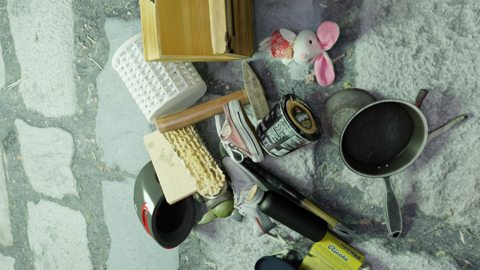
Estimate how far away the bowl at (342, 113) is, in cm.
80.0
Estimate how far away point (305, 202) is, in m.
0.870
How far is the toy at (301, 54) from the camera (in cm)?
81.3
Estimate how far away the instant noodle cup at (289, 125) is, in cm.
84.2
